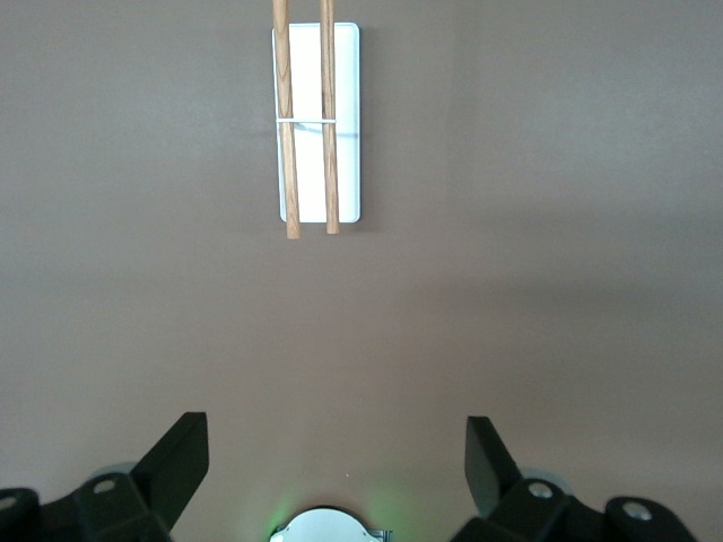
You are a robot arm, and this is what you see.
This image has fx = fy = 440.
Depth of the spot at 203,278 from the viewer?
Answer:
Approximately 614 millimeters.
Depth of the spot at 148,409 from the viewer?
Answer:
Approximately 671 millimeters.
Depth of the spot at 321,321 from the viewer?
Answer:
Approximately 621 millimeters.
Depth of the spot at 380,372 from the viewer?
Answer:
Approximately 636 millimeters.
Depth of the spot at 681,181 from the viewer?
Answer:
Approximately 549 millimeters.
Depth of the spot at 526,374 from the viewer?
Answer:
Approximately 625 millimeters.
